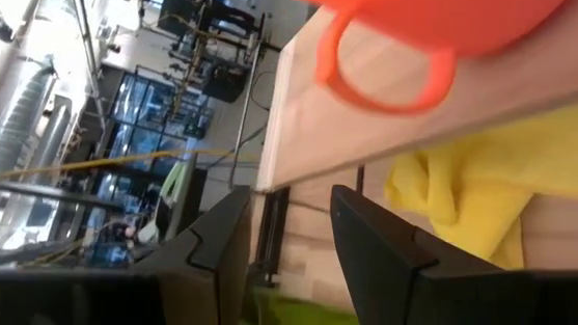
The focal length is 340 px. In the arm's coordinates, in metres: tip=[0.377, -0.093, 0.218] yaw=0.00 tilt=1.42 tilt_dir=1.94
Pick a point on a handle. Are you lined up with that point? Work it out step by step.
Handle: pixel (443, 58)
Spot straight below the gripper: (489, 249)
Error right in the image ≈ 0.040 m (as if seen from straight overhead; perspective puts the point's pixel left of the landing spot)
Error up in the image ≈ 0.062 m
Image right, in the arm's axes = (cos(yaw), sin(yaw)) = (cos(0.00), sin(0.00)) = (1.000, 0.000)
Image up, in the arm's axes = (-sin(yaw), cos(yaw)) = (0.000, 1.000)
Move = error right * image right + error up * image up = 0.040 * (1.000, 0.000) + 0.062 * (0.000, 1.000) = (0.040, 0.062) m
Target = tip + move = (0.377, -0.093) + (0.040, 0.062) = (0.417, -0.031) m
Distance to move = sqrt(0.040^2 + 0.062^2) = 0.074 m
Lined up (within 0.02 m)? 0.074 >= 0.02, so no
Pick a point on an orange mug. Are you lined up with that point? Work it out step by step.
Orange mug: pixel (455, 1)
Spot straight below the gripper: (489, 249)
Error right in the image ≈ 0.062 m (as if seen from straight overhead; perspective puts the point's pixel left of the landing spot)
Error up in the image ≈ 0.058 m
Image right, in the arm's axes = (cos(yaw), sin(yaw)) = (cos(0.00), sin(0.00)) = (1.000, 0.000)
Image up, in the arm's axes = (-sin(yaw), cos(yaw)) = (0.000, 1.000)
Move = error right * image right + error up * image up = 0.062 * (1.000, 0.000) + 0.058 * (0.000, 1.000) = (0.062, 0.058) m
Target = tip + move = (0.377, -0.093) + (0.062, 0.058) = (0.439, -0.035) m
Distance to move = sqrt(0.062^2 + 0.058^2) = 0.085 m
Lined up (within 0.02 m)? 0.085 >= 0.02, so no
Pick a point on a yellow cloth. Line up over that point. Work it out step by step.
Yellow cloth: pixel (468, 181)
Spot straight below the gripper: (489, 249)
Error right in the image ≈ -0.054 m
Error up in the image ≈ 0.114 m
Image right, in the arm's axes = (cos(yaw), sin(yaw)) = (cos(0.00), sin(0.00)) = (1.000, 0.000)
Image up, in the arm's axes = (-sin(yaw), cos(yaw)) = (0.000, 1.000)
Move = error right * image right + error up * image up = -0.054 * (1.000, 0.000) + 0.114 * (0.000, 1.000) = (-0.054, 0.114) m
Target = tip + move = (0.377, -0.093) + (-0.054, 0.114) = (0.323, 0.021) m
Distance to move = sqrt((-0.054)^2 + 0.114^2) = 0.126 m
Lined up to begin with (within 0.02 m)? 0.126 >= 0.02, so no
